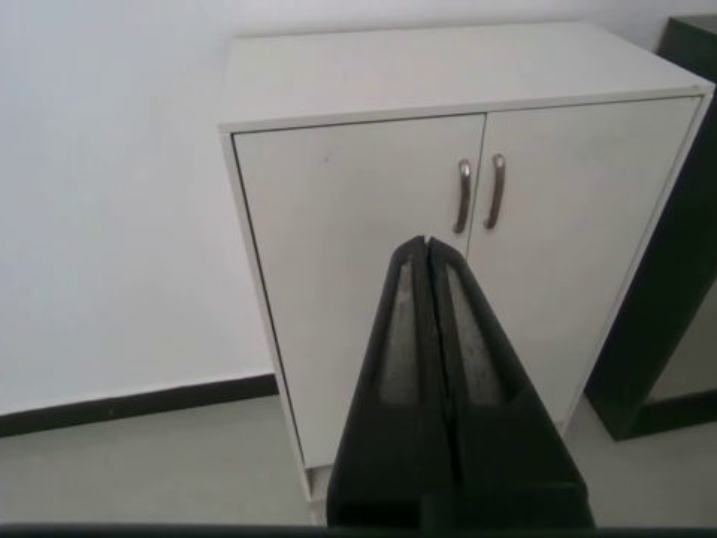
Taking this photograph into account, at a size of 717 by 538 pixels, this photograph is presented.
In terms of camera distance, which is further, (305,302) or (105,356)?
(105,356)

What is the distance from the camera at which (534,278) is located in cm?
74.8

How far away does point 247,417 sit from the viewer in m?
1.227

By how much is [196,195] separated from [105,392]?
60.7 cm

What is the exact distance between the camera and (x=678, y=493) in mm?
1086

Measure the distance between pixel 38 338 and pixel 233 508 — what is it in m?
0.548

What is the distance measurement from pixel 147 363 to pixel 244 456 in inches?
12.30

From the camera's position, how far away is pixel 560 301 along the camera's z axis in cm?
79.7

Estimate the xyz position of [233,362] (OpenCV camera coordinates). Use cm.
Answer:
(-29.8, 22.6, 118.9)

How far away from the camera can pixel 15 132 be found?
763 millimetres

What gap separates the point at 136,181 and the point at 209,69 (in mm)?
236

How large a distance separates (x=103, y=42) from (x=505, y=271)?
66.2cm

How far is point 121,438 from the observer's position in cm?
119.1

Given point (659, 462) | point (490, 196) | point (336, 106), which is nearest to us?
point (336, 106)

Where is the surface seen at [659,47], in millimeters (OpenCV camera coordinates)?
(552, -407, 855)

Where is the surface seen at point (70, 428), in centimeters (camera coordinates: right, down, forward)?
(-69.9, 38.9, 121.5)

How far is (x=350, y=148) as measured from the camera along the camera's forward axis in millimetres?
547

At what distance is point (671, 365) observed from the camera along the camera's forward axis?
0.995m

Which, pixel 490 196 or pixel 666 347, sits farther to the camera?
pixel 666 347

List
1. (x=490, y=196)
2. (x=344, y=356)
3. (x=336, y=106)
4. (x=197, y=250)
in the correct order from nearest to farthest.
(x=336, y=106) < (x=490, y=196) < (x=344, y=356) < (x=197, y=250)

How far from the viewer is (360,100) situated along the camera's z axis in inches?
21.22

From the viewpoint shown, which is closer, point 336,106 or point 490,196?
point 336,106

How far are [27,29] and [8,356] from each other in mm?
700
